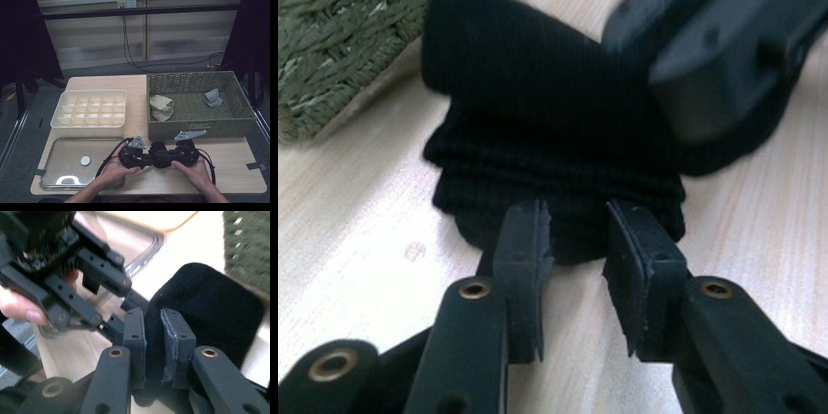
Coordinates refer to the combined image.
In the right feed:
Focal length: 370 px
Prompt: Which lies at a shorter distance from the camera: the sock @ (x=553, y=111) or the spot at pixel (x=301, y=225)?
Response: The sock @ (x=553, y=111) is closer.

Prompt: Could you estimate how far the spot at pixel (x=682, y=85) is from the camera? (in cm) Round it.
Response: The camera is 7 cm from the spot at pixel (x=682, y=85).

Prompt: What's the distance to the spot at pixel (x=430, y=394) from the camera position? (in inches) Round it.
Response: Its depth is about 2 in.

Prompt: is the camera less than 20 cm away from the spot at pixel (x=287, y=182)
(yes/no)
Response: Yes

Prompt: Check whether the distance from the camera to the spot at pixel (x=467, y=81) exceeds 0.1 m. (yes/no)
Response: No

